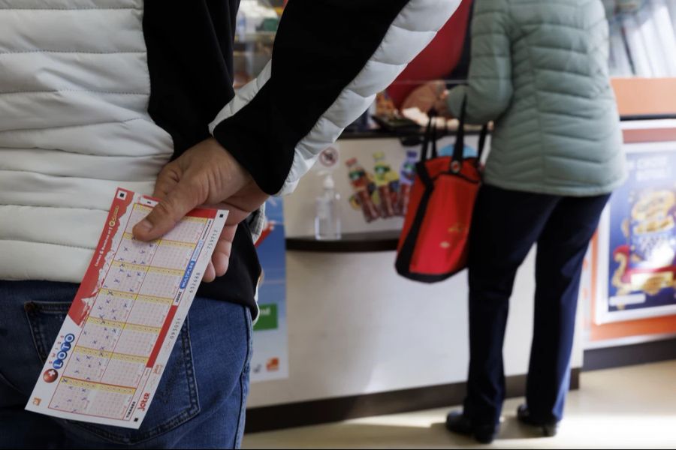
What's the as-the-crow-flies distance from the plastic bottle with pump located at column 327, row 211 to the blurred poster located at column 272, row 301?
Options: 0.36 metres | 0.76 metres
0.36 metres
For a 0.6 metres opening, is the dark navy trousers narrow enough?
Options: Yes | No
Yes
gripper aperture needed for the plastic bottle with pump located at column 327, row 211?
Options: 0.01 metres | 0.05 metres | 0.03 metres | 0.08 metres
0.08 metres
